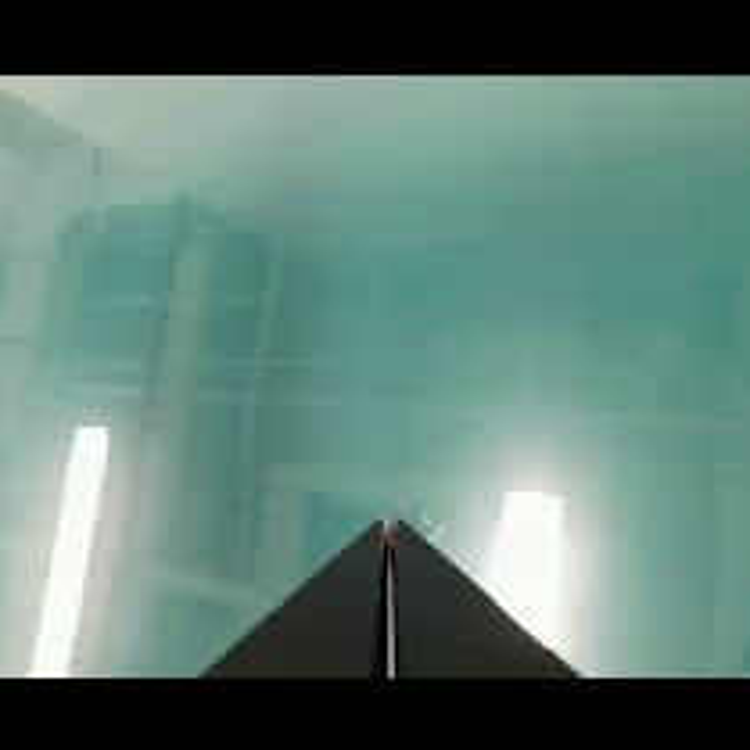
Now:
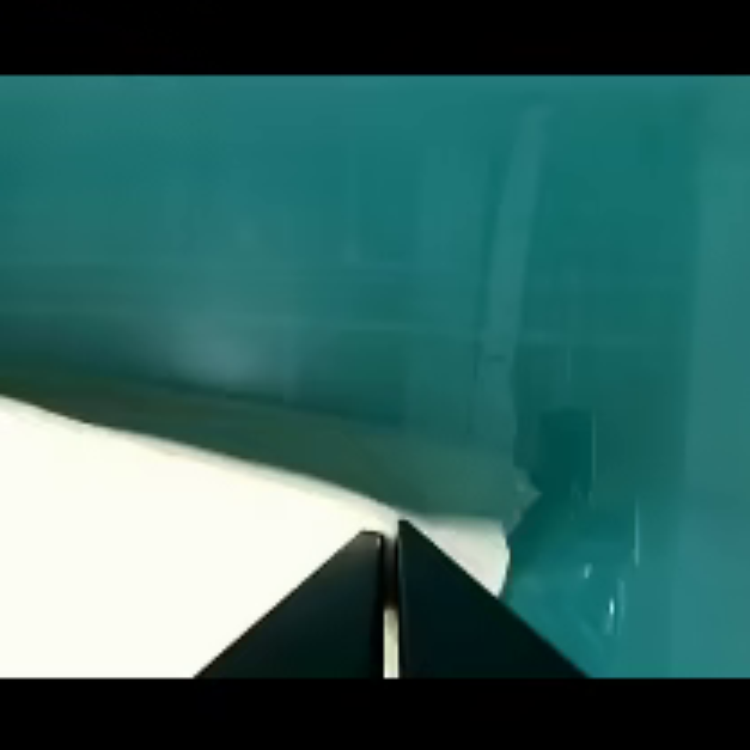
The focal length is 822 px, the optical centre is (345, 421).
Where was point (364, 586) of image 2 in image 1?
on the gripper
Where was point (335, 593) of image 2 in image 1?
on the gripper
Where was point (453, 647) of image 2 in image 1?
on the gripper
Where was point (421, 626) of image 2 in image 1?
on the gripper
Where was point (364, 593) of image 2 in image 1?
on the gripper
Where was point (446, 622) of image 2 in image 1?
on the gripper
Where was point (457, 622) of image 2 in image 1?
on the gripper
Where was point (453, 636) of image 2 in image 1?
on the gripper
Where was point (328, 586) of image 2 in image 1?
on the gripper
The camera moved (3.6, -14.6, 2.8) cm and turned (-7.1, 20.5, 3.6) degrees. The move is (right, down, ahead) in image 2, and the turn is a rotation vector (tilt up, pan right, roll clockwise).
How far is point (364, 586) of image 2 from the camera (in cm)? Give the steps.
Match in image 1: it moves with the camera, so can't triangulate
Estimated depth ≈ 13.3 cm
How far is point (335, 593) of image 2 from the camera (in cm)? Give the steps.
Match in image 1: it moves with the camera, so can't triangulate
Estimated depth ≈ 12.9 cm
